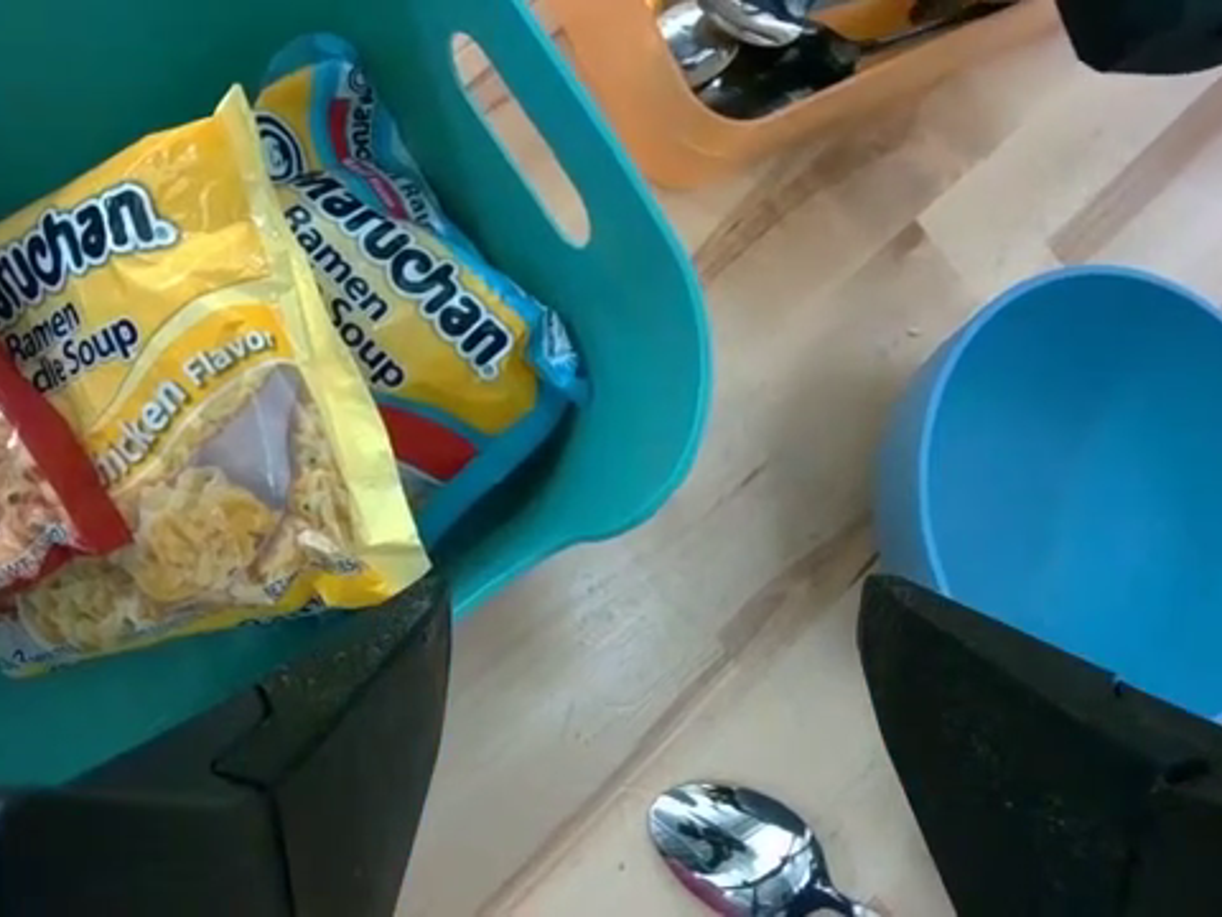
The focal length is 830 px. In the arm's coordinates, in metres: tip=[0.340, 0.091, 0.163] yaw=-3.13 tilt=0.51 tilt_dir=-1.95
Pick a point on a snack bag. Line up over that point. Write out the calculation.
Snack bag: pixel (143, 289)
Where the gripper would land: (504, 584)
Error right in the picture ≈ -0.093 m
Error up in the picture ≈ 0.068 m
Picture right, in the arm's axes = (cos(yaw), sin(yaw)) = (cos(-3.13), sin(-3.13)) = (-1.000, -0.012)
Picture up, in the arm's axes = (-sin(yaw), cos(yaw)) = (0.012, -1.000)
Move = error right × picture right + error up × picture up = -0.093 × (-1.000, -0.012) + 0.068 × (0.012, -1.000) = (0.094, -0.067) m
Target = tip + move = (0.340, 0.091) + (0.094, -0.067) = (0.434, 0.024) m
Length of the move = √(0.094² + (-0.067)²) = 0.115 m
Lined up already (within 0.02 m)? 0.115 ≥ 0.02, so no
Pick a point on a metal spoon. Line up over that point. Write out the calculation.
Metal spoon: pixel (742, 852)
Where the gripper would land: (504, 584)
Error right in the picture ≈ 0.084 m
Error up in the picture ≈ -0.092 m
Picture right, in the arm's axes = (cos(yaw), sin(yaw)) = (cos(-3.13), sin(-3.13)) = (-1.000, -0.012)
Picture up, in the arm's axes = (-sin(yaw), cos(yaw)) = (0.012, -1.000)
Move = error right × picture right + error up × picture up = 0.084 × (-1.000, -0.012) + (-0.092) × (0.012, -1.000) = (-0.085, 0.091) m
Target = tip + move = (0.340, 0.091) + (-0.085, 0.091) = (0.255, 0.182) m
Length of the move = √((-0.085)² + 0.091²) = 0.125 m
Lined up already (within 0.02 m)? 0.125 ≥ 0.02, so no
